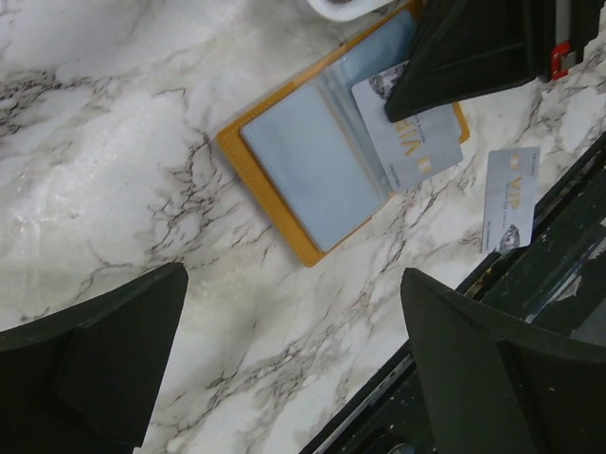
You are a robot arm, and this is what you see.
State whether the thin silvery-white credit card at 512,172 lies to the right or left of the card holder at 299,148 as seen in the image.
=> right
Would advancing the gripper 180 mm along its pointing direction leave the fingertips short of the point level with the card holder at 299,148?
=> no
